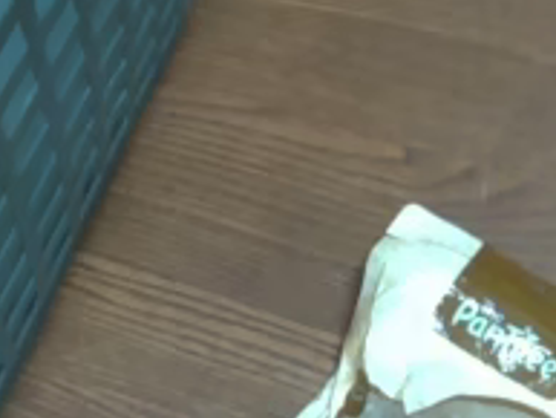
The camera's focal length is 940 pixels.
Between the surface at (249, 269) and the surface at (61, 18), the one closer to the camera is the surface at (61, 18).
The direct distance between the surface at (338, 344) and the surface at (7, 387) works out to 6.3 inches.
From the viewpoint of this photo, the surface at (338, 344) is 18.3 inches away.
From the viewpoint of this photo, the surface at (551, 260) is 19.3 inches away.
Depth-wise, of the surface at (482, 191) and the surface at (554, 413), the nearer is the surface at (554, 413).
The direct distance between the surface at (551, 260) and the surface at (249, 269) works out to 6.2 inches.
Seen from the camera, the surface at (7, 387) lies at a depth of 16.2 inches.
